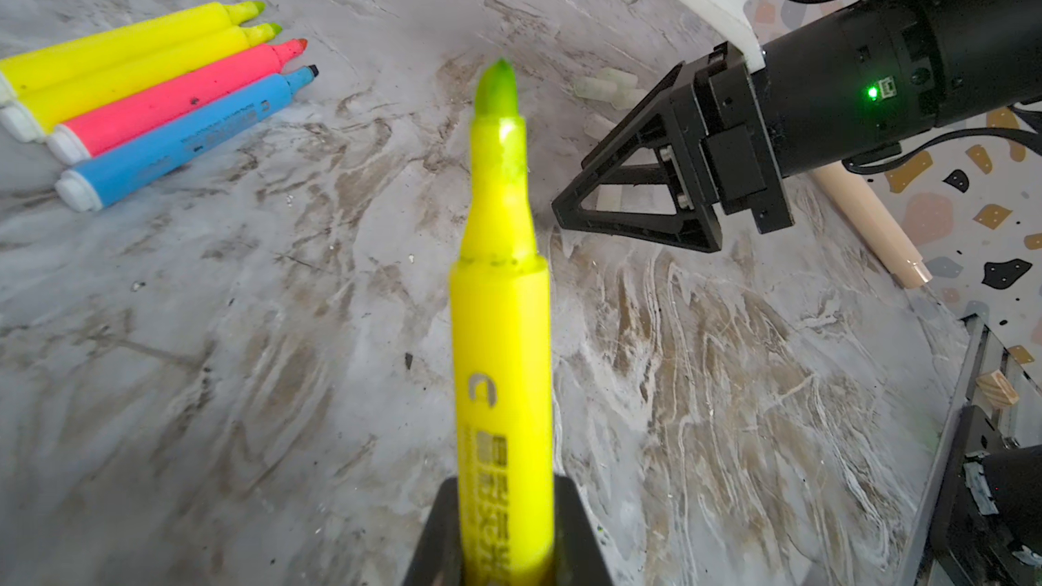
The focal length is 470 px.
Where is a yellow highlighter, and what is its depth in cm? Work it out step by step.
Pixel: (488, 466)
Edge pixels: (452, 349), (549, 347)
Apparent span = √((549 - 452)² + (349 - 347)²) = 97 px
Real span ≈ 1.3 cm
Depth = focal length × real span / apparent span = 470 × 1.3 / 97 = 6.3 cm
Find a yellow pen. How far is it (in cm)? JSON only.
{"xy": [56, 104], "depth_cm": 16.9}
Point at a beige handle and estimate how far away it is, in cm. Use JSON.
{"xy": [851, 193], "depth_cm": 50.5}
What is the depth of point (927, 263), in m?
0.596
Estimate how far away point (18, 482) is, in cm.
12.7
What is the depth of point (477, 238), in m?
0.060
